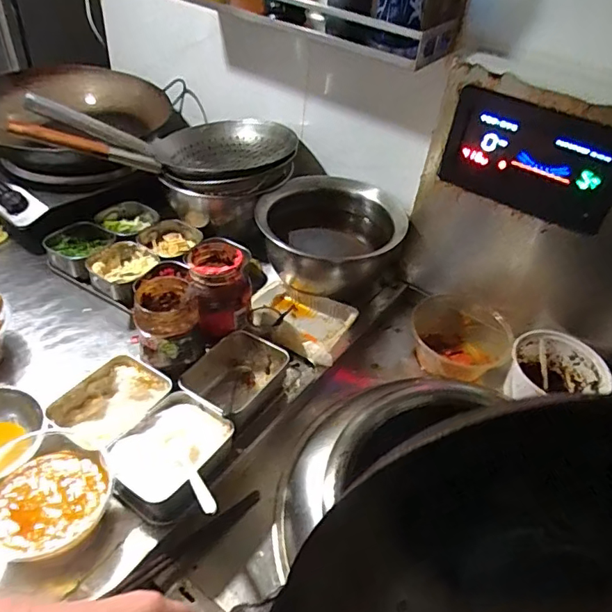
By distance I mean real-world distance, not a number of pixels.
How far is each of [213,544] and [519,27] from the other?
0.82 m

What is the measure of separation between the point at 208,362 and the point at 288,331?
0.13 metres

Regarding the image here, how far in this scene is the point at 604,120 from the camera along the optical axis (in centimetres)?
64.6

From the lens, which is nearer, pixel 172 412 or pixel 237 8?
pixel 172 412

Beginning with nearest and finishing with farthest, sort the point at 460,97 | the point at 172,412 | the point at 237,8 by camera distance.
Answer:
the point at 172,412 < the point at 460,97 < the point at 237,8

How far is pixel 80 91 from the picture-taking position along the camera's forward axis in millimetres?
1176

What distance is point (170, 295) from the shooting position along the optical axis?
2.257 feet

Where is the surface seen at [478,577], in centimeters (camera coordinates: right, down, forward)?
(16.1, 25.4, 46.8)

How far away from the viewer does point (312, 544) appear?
395 millimetres

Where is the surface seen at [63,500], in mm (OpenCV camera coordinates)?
(-264, 211, 546)

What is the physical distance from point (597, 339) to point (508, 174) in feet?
1.06

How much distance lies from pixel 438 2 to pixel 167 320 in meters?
0.61

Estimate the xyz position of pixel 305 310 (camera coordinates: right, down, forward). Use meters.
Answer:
(-0.001, 0.008, 0.885)

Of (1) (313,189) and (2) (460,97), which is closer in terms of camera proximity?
(2) (460,97)

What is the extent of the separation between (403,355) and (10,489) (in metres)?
0.63

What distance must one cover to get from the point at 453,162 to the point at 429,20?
0.21 m

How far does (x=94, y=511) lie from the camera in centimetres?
53.3

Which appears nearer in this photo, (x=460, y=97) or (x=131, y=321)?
(x=460, y=97)

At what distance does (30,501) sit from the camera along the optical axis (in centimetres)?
54.0

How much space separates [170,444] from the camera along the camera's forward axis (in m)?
0.61

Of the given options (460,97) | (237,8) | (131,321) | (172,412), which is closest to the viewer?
(172,412)

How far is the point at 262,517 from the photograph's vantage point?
2.104ft

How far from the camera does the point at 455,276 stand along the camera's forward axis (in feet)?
3.33
